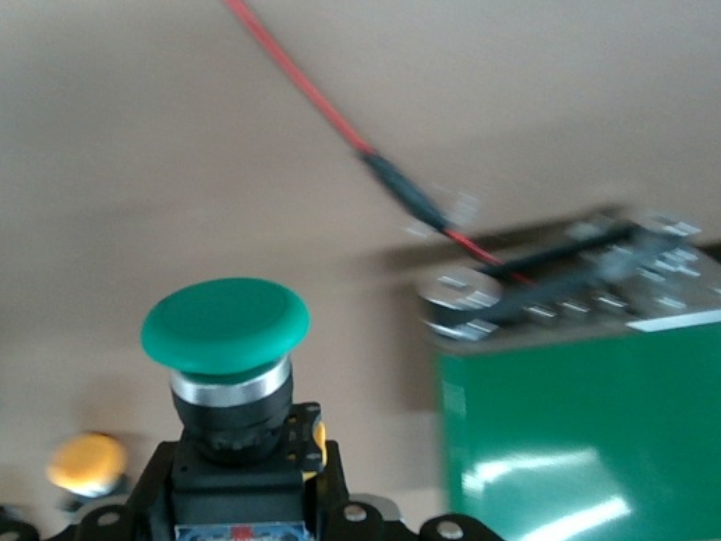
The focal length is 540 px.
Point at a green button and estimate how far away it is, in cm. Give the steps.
Position in the image: (236, 324)
Endpoints: (142, 326), (307, 326)
Apparent span = 307 - 142 = 165 px
Real span ≈ 3.8 cm
Depth = focal length * real span / apparent span = 540 * 3.8 / 165 = 12.4 cm
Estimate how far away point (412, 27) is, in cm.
22.8
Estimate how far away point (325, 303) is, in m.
0.294
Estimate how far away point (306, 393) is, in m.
0.325
